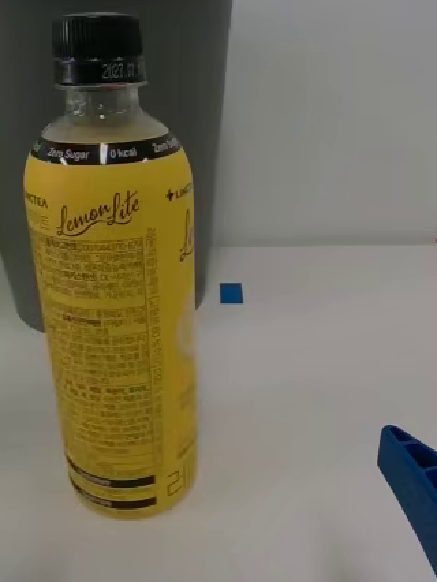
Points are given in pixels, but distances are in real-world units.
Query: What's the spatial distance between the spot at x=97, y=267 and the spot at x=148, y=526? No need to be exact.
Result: 13 cm
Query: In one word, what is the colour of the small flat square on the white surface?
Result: Blue
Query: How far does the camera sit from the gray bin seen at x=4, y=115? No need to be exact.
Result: 31 cm
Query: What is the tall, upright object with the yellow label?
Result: It is a plastic bottle of Lemon Lite drink.
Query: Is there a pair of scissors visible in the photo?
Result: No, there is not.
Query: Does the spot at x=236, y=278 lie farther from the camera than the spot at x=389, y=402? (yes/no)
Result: yes
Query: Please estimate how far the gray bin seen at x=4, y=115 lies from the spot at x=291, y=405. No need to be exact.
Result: 24 cm
